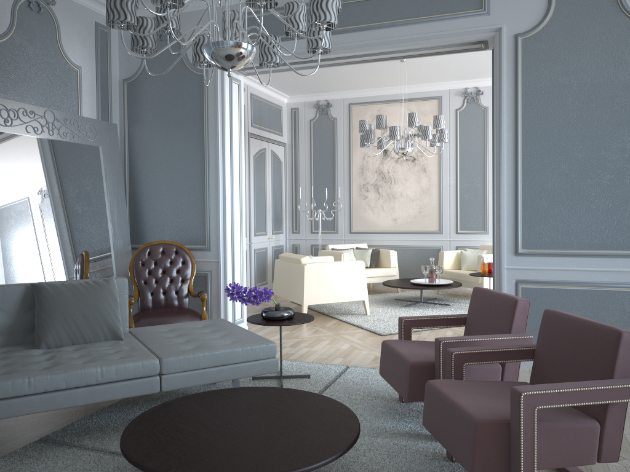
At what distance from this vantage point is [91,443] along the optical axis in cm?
244

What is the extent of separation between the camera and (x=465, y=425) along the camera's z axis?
1815 millimetres

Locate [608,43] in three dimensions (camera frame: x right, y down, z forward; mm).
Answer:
(1806, -1126, 3360)

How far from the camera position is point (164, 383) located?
2.51 meters

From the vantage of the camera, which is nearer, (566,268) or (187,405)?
(187,405)

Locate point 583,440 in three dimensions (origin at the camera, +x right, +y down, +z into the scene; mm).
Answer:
(892, 711, 1812)

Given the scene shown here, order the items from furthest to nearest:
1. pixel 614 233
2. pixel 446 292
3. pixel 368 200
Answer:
pixel 368 200
pixel 446 292
pixel 614 233

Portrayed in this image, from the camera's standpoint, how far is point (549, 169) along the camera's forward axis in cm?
349

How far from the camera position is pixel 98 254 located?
4.17m

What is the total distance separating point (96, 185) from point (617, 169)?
3664mm

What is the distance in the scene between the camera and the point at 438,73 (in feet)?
22.0

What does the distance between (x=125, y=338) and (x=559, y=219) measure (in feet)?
8.89

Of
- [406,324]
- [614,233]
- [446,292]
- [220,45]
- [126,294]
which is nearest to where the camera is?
[220,45]

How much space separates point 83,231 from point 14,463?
209cm

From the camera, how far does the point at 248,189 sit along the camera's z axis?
691 cm

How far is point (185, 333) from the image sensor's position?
3.06 metres

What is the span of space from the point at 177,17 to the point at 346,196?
17.3 feet

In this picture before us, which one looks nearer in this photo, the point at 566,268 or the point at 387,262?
the point at 566,268

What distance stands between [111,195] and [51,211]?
2.02 feet

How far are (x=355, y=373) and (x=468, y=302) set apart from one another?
10.2 ft

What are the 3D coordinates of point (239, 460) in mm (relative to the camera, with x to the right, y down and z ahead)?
(-244, 751, 1749)

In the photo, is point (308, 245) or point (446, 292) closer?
point (446, 292)

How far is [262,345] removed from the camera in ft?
9.07
